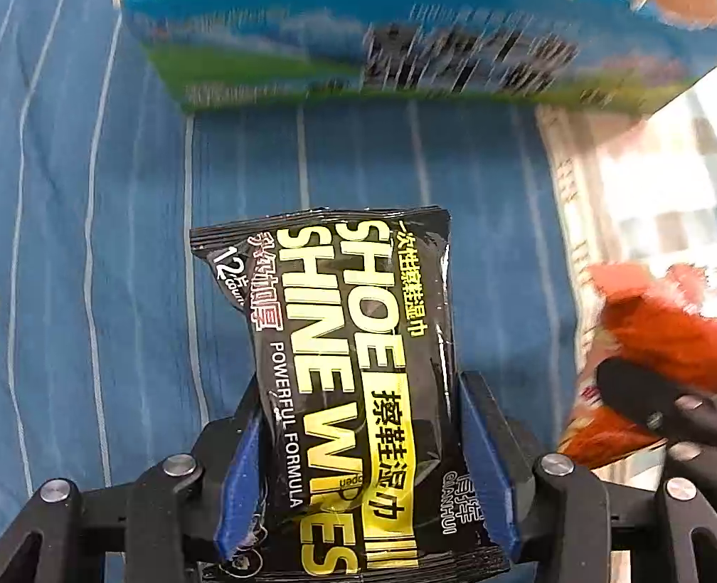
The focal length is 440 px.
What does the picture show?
A gripper's jaws are around a black pack of shoe shine wipes on a blue cloth, with a blue and green box and a reddish-orange packet nearby.
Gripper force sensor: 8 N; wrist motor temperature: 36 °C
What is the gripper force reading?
8 N
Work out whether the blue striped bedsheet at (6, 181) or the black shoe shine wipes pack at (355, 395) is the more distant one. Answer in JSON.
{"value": "blue striped bedsheet"}
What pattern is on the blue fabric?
Thin pale stripes
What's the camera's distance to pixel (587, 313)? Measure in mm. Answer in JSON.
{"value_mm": 261}
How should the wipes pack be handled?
Grip it gently by its sides so the soft packaging isn't squashed or torn.
